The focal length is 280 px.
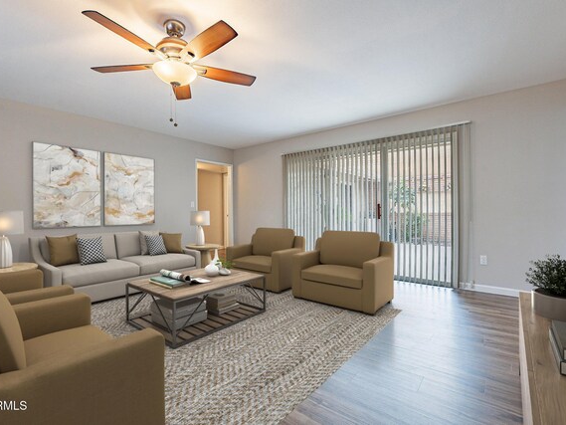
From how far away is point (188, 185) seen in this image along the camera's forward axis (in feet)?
18.8

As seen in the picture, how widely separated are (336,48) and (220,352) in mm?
2830

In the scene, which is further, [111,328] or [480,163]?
[480,163]

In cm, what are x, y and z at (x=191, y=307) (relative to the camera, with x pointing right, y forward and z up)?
(-89, 270, -91)

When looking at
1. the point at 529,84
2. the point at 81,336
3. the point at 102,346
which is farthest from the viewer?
the point at 529,84

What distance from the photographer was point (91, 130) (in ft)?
14.2

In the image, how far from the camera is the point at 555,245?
136 inches

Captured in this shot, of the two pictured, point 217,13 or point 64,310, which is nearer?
point 64,310

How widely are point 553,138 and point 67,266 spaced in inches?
243

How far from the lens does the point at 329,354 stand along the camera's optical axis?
2223 millimetres

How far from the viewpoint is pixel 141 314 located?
9.91 feet

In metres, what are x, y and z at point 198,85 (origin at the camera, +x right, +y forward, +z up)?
(-1.01, 3.30, 1.51)

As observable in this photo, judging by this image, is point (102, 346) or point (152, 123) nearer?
point (102, 346)

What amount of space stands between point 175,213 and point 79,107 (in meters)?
2.32

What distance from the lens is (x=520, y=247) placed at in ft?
12.0

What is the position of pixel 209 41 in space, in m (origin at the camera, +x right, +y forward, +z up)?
(-0.52, 1.98, 1.21)

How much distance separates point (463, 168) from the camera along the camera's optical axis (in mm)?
4029

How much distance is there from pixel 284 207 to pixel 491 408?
15.0ft

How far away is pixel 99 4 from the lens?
2.00 metres

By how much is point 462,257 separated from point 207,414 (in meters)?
3.87

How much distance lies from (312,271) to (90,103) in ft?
12.2

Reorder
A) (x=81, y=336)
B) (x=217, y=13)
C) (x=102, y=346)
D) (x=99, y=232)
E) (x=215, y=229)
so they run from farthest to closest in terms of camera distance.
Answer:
(x=215, y=229), (x=99, y=232), (x=217, y=13), (x=81, y=336), (x=102, y=346)

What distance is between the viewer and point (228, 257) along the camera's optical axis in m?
4.42
